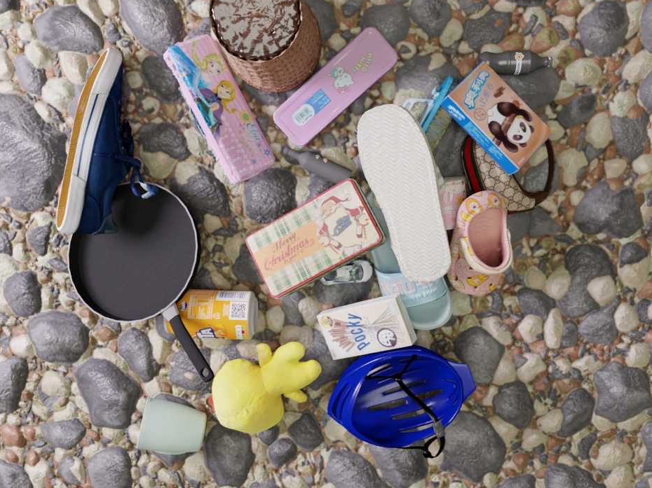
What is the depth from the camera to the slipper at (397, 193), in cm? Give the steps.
Opposite edges: (376, 106), (441, 278)
Actual span across the line of sight: about 27.6 cm
Span in the image = sqrt((441 - 376)^2 + (278 - 106)^2) = 184 px
Focal length: about 640 px
Depth = focal length * actual span / span in the image = 640 * 27.6 / 184 = 96.0 cm
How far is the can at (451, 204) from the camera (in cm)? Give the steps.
Opposite edges: (452, 177), (452, 229)
Actual span across the line of sight: about 8.2 cm
Span in the image = 229 - 177 = 52 px
Depth = focal length * actual span / span in the image = 640 * 8.2 / 52 = 100.9 cm
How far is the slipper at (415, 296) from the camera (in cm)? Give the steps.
Opposite edges: (366, 199), (451, 303)
Actual span across the line of sight: about 21.3 cm
Span in the image = sqrt((451 - 366)^2 + (303 - 199)^2) = 134 px
Depth = focal length * actual span / span in the image = 640 * 21.3 / 134 = 101.7 cm
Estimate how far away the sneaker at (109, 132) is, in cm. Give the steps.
Opposite edges: (118, 49), (81, 233)
Actual span across the line of sight: about 29.4 cm
Span in the image = sqrt((118 - 81)^2 + (233 - 49)^2) = 188 px
Depth = focal length * actual span / span in the image = 640 * 29.4 / 188 = 100.1 cm
